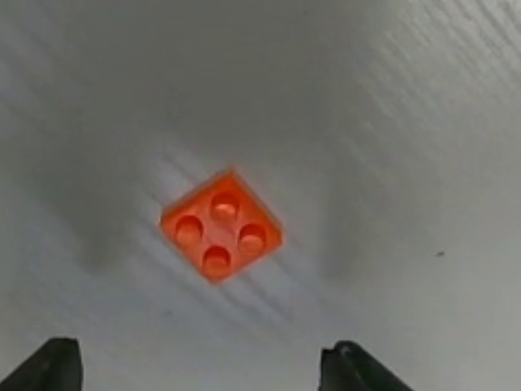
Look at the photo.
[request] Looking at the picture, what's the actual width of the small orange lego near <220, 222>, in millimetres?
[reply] ~17 millimetres
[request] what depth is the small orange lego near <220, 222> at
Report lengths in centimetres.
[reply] ~15 centimetres
